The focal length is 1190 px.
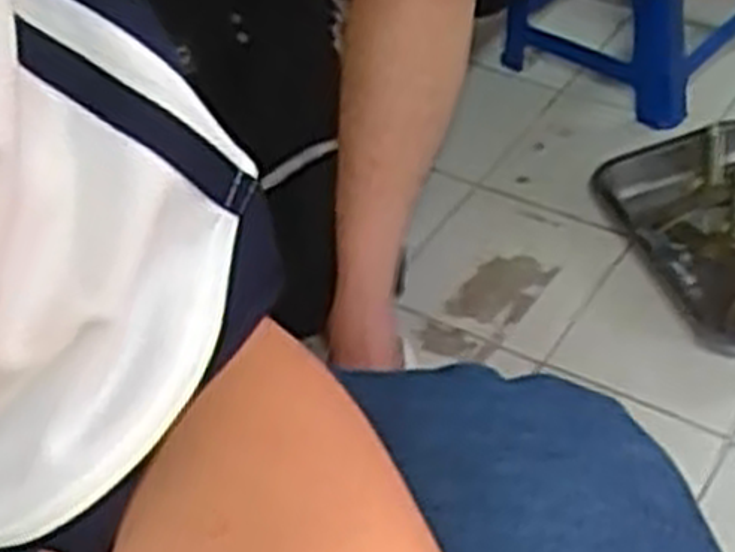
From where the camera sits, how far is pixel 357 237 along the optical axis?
1.031m

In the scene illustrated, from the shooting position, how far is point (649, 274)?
1.173 m

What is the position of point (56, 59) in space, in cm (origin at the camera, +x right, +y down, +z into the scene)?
(-7.4, -5.3, 30.0)

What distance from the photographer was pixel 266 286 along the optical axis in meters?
0.369

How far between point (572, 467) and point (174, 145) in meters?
0.180

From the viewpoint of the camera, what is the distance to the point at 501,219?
1.289 metres

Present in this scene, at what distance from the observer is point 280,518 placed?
333mm

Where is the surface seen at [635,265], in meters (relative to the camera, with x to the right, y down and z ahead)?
(0.270, -0.010, 1.180)

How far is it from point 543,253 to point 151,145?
0.958 meters

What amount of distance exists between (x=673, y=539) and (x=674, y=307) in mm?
752

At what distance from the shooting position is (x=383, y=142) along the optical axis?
97.3 centimetres

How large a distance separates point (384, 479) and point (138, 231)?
0.104 m

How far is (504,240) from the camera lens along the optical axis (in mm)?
1255

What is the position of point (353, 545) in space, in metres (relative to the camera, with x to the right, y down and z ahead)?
(-0.003, 0.073, 0.329)

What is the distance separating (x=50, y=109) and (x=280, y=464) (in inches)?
4.52

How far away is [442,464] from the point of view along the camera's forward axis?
1.296 ft

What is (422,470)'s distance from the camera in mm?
394
